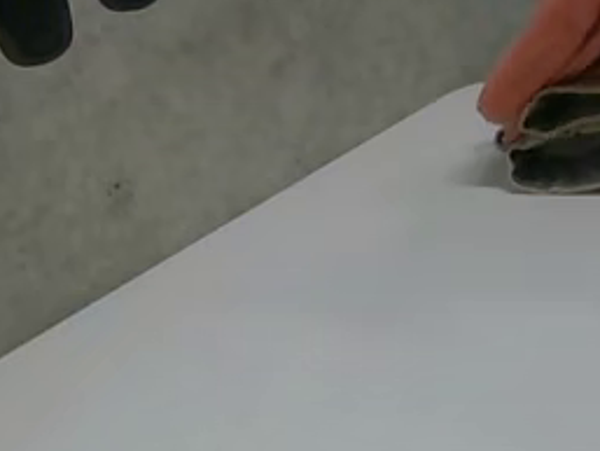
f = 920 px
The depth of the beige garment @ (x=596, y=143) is 0.64 meters.
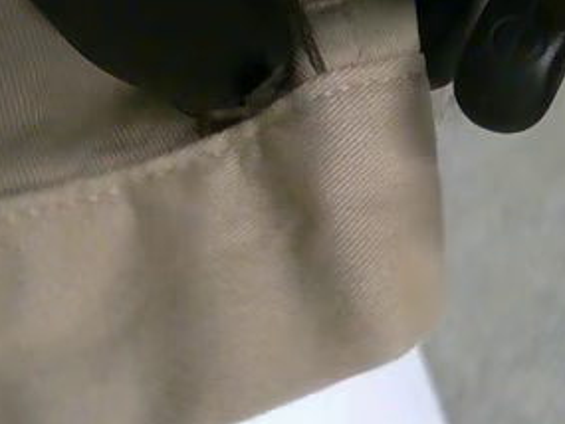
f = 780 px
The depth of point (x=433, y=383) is 0.53 meters.
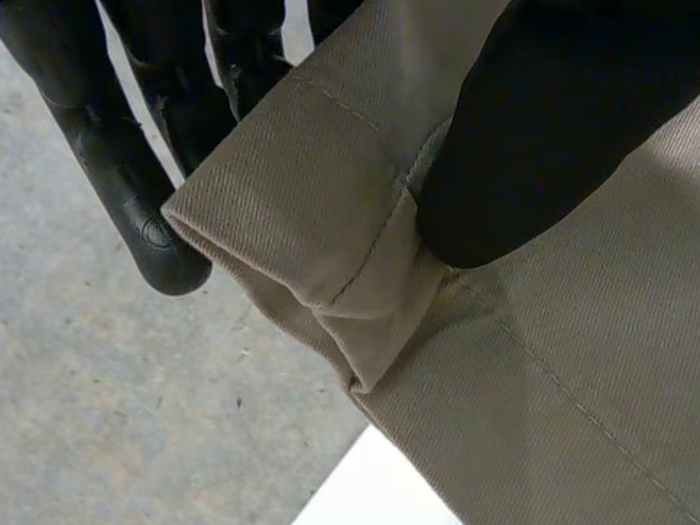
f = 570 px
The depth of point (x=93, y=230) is 0.46 meters.
